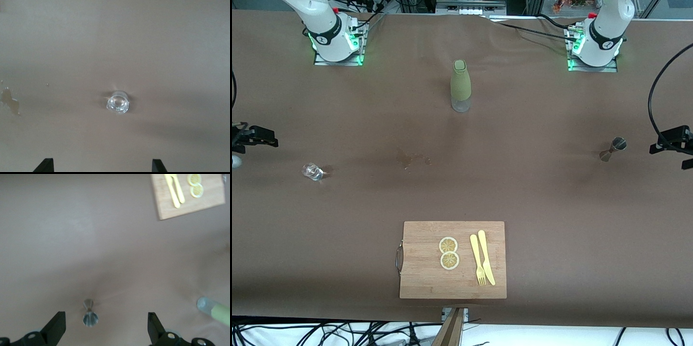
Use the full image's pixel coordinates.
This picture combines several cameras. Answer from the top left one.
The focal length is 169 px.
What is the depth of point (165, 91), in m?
0.427
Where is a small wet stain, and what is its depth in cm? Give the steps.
Location: (9, 99)
Edges: (2, 91), (19, 114)
Apparent size = √((19 - 2)² + (114 - 91)²) = 29 px
Physical size ≈ 7.7 cm
Distance = focal length × physical size / apparent size = 169 × 7.7 / 29 = 44.9 cm
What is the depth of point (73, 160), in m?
0.512
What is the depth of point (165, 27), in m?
0.384
